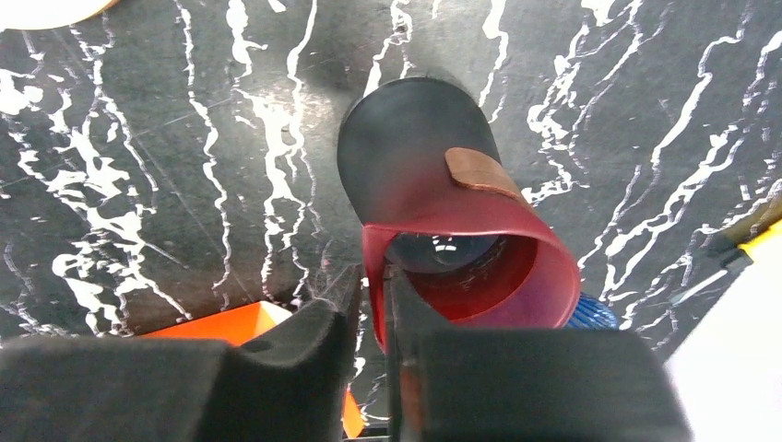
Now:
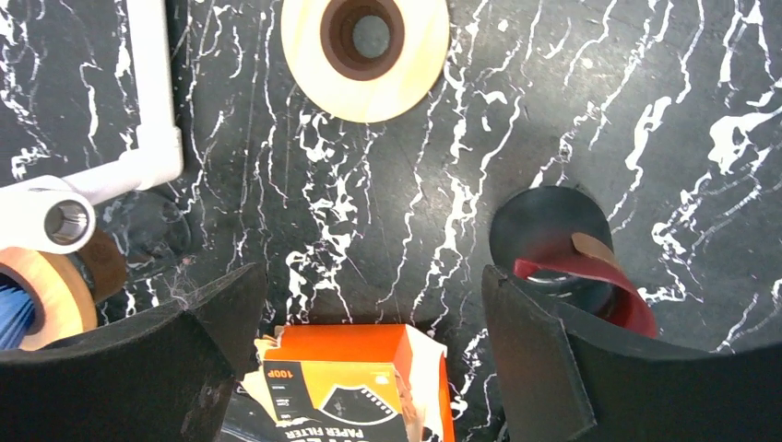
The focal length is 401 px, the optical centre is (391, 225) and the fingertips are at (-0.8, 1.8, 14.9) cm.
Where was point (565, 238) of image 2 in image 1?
[437, 162]
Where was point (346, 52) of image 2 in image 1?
out of view
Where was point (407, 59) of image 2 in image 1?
out of view
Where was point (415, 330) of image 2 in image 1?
[273, 305]
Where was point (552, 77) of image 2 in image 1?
out of view
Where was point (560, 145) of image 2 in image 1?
[392, 18]
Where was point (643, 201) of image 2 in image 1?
[513, 80]
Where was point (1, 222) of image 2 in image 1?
out of view
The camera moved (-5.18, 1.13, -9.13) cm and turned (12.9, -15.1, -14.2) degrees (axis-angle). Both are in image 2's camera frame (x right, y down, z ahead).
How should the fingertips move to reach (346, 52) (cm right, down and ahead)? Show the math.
Same point in image 1: out of view, so can't triangulate
Depth: about 29.1 cm
Right of the camera = (x - centre x) * depth / focal length = (346 - 391) * 29.1 / 401 = -3.3 cm
Down from the camera = (y - centre y) * depth / focal length = (52 - 225) * 29.1 / 401 = -12.6 cm
From the fingertips = (right, down, depth) - fingertips = (-3.3, -12.6, 29.1) - (-0.8, 1.8, 14.9) = (-2.5, -14.4, 14.2) cm
Would closing now pinch that exact spot? no
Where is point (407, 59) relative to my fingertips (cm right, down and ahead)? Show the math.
Same point in image 1: out of view, so can't triangulate
Depth: about 27.4 cm
Right of the camera = (x - centre x) * depth / focal length = (407 - 391) * 27.4 / 401 = 1.1 cm
Down from the camera = (y - centre y) * depth / focal length = (59 - 225) * 27.4 / 401 = -11.3 cm
From the fingertips = (right, down, depth) - fingertips = (1.1, -11.3, 27.4) - (-0.8, 1.8, 14.9) = (1.9, -13.1, 12.5) cm
Would closing now pinch that exact spot? no
